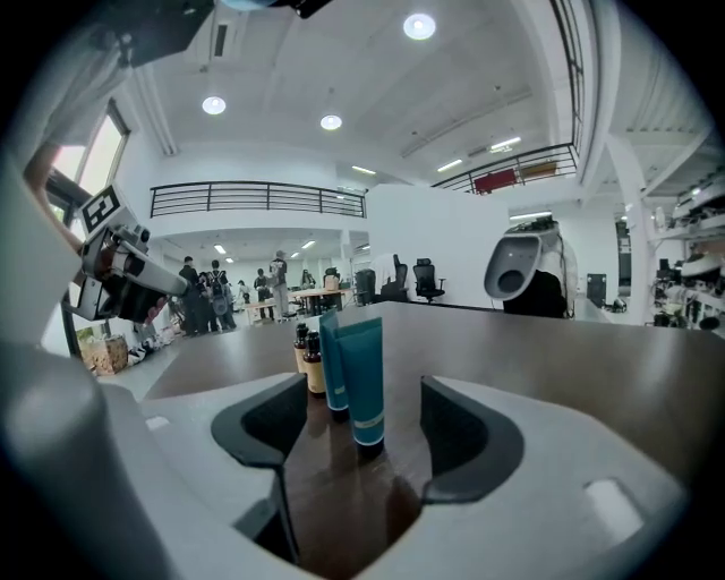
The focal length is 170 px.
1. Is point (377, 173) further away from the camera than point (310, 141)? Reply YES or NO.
YES
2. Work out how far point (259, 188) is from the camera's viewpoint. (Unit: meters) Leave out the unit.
3.59
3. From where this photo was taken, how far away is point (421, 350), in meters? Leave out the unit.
0.30
